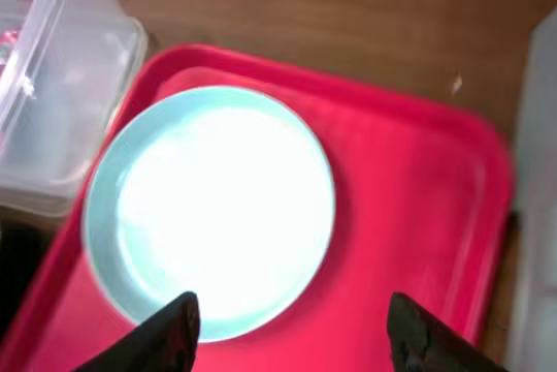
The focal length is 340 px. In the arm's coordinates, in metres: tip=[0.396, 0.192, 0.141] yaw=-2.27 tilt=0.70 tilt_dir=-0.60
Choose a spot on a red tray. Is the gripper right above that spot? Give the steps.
Red tray: at (420, 186)
Spot straight below the gripper: (312, 288)
Gap right in the image ≈ 0.080 m
Gap up in the image ≈ 0.073 m
Image right, in the arm's axes = (cos(yaw), sin(yaw)) = (cos(-2.27), sin(-2.27)) = (-0.644, -0.765)
Image up, in the arm's axes = (-sin(yaw), cos(yaw)) = (0.765, -0.644)
Move = gap right × image right + gap up × image up = 0.080 × (-0.644, -0.765) + 0.073 × (0.765, -0.644) = (0.004, -0.108) m
New position = tip + move = (0.396, 0.192) + (0.004, -0.108) = (0.400, 0.084) m
Distance to move = √(0.004² + (-0.108)²) = 0.108 m
Lined up (within 0.02 m)? 0.108 ≥ 0.02, so no
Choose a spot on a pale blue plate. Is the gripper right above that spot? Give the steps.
Pale blue plate: at (209, 207)
Spot straight below the gripper: (312, 288)
Gap right in the image ≈ -0.079 m
Gap up in the image ≈ 0.060 m
Image right, in the arm's axes = (cos(yaw), sin(yaw)) = (cos(-2.27), sin(-2.27)) = (-0.644, -0.765)
Image up, in the arm's axes = (-sin(yaw), cos(yaw)) = (0.765, -0.644)
Move = gap right × image right + gap up × image up = -0.079 × (-0.644, -0.765) + 0.060 × (0.765, -0.644) = (0.097, 0.022) m
New position = tip + move = (0.396, 0.192) + (0.097, 0.022) = (0.493, 0.214) m
Distance to move = √(0.097² + 0.022²) = 0.099 m
Lined up (within 0.02 m)? 0.099 ≥ 0.02, so no
